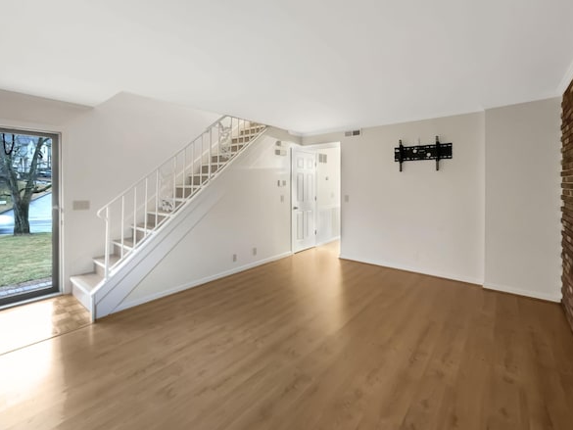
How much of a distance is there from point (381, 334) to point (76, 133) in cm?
437

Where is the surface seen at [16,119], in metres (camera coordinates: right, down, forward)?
(-3.08, -1.10, 3.29)

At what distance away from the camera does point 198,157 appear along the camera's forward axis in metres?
4.96

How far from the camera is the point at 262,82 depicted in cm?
293

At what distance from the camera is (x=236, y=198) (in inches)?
181

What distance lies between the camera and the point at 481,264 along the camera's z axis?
153 inches

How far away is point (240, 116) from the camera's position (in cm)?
430

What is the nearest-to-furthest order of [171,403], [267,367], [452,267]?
[171,403]
[267,367]
[452,267]

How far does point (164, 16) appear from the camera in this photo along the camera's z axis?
1.83 metres

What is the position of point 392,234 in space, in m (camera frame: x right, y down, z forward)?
(1.82, 0.33, 4.74)

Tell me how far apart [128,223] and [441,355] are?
4242mm

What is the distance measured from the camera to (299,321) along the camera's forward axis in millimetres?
2955

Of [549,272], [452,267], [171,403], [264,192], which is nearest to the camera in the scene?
[171,403]

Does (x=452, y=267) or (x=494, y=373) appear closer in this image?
(x=494, y=373)

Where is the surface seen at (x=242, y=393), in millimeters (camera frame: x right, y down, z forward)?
(-301, 1233, 1962)

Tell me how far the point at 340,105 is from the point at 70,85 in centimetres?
311

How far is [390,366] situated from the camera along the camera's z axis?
7.20 feet

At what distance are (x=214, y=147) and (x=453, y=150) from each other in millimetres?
4018

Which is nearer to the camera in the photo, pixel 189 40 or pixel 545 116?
pixel 189 40

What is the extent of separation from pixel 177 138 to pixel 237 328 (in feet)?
11.0

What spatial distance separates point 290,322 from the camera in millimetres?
2943

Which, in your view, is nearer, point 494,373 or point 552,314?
point 494,373

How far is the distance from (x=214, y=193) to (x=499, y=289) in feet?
13.7
